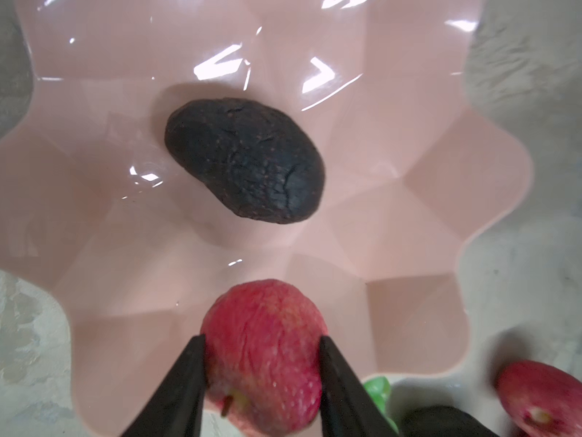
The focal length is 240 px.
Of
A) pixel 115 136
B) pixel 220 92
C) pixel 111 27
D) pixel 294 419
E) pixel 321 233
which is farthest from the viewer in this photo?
pixel 321 233

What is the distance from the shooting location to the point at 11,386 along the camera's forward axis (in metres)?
0.144

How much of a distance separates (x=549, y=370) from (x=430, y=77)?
0.796 feet

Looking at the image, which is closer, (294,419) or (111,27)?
(294,419)

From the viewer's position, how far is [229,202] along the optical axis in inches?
4.91

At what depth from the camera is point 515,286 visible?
0.810 ft

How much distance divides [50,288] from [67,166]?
0.178ft

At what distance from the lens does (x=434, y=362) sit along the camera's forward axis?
149 millimetres

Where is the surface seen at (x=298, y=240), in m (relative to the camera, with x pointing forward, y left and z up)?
(0.180, -0.004, -0.015)

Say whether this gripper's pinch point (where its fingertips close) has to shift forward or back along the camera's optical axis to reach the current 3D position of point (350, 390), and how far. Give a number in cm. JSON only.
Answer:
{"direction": "back", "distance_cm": 2.4}

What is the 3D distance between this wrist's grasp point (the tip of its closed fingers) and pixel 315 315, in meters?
0.025

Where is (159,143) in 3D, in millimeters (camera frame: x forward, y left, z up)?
(135, 79, 42)

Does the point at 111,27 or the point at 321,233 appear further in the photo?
the point at 321,233

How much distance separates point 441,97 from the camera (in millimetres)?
143

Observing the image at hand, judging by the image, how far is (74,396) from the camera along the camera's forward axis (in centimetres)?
9.8

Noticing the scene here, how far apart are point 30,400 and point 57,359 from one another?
1.29 inches

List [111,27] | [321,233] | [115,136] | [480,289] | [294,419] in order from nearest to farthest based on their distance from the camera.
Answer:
[294,419] < [111,27] < [115,136] < [321,233] < [480,289]

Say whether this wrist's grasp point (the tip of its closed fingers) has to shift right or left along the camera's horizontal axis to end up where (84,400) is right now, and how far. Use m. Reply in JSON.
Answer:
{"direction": "left", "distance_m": 0.079}

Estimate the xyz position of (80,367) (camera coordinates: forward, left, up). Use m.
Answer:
(0.102, 0.096, -0.064)

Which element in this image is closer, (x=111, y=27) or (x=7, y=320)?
(x=111, y=27)

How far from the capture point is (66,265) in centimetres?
10.6

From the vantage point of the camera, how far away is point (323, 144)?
0.564ft

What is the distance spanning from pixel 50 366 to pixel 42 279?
0.099 m

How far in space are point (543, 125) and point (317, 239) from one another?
0.715 feet

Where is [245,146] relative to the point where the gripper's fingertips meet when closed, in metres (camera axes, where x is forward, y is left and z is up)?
(0.016, 0.009, 0.079)

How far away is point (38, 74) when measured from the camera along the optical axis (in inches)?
3.54

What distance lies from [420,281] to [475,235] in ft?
0.126
